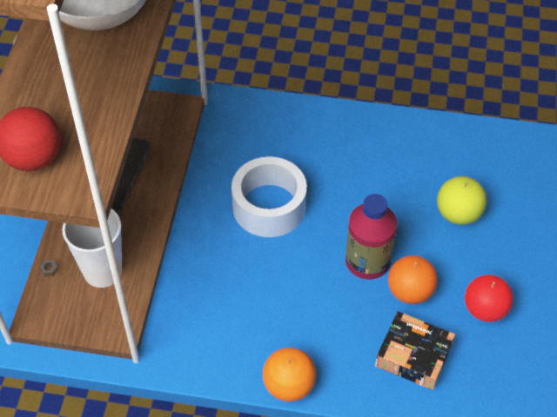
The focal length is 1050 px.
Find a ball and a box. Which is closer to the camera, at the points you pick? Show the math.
Ball: pixel (29, 139), depth ~ 104.7 cm
Box: pixel (414, 350), depth ~ 128.6 cm
Compare the depths: 104.7 < 128.6
Closer: ball
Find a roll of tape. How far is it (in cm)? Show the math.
Pixel: (263, 176)
Edge pixels: (268, 157), (268, 236)
Apparent span = 236 - 157 = 79 px
True span ~ 11.0 cm
Distance from the camera = focal length * true span / apparent span = 1050 * 11.0 / 79 = 146.2 cm
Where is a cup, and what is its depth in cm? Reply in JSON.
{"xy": [97, 258], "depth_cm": 128.5}
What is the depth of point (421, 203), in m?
1.453
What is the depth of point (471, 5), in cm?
293.7
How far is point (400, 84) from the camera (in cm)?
276.4
